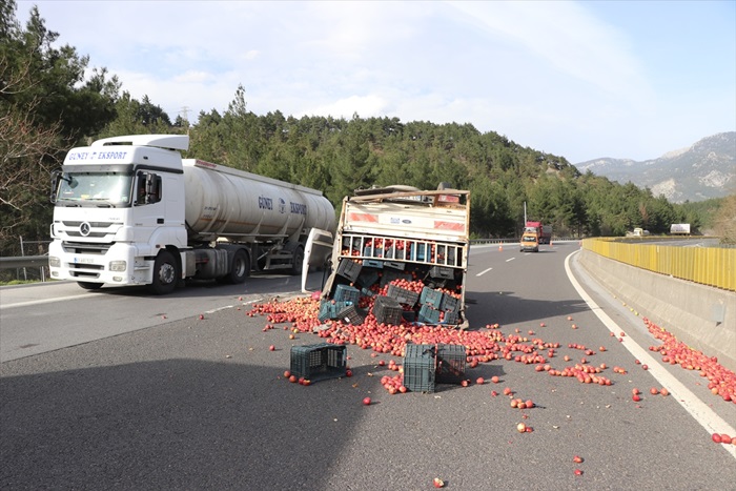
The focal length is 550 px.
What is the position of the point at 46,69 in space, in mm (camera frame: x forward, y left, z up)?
(24422, 14352, 7845)

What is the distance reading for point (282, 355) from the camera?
23.1 ft

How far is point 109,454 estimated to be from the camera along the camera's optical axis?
3.86m

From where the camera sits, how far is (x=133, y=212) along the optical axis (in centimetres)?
1226

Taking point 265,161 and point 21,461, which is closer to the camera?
point 21,461

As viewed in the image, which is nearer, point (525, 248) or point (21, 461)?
point (21, 461)

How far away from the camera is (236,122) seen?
48469mm

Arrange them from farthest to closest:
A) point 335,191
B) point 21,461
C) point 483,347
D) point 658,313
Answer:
point 335,191 → point 658,313 → point 483,347 → point 21,461

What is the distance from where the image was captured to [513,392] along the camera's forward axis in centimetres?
557

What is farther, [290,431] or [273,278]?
[273,278]

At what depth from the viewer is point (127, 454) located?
12.7 ft

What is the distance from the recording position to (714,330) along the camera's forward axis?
694cm

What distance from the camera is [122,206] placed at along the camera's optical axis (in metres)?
12.1

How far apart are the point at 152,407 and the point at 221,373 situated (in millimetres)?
1213

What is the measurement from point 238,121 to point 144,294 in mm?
38072

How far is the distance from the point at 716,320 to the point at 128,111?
121ft

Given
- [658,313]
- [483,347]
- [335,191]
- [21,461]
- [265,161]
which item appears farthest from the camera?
[335,191]

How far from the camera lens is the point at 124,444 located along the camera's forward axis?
405 centimetres

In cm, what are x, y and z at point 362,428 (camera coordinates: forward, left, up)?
(448, 5, -150)

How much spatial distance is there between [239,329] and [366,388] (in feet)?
12.1

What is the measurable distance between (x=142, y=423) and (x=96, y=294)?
953cm

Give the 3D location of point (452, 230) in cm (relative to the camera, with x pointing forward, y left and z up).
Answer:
(961, -149, 26)

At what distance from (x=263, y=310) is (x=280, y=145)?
5758 centimetres
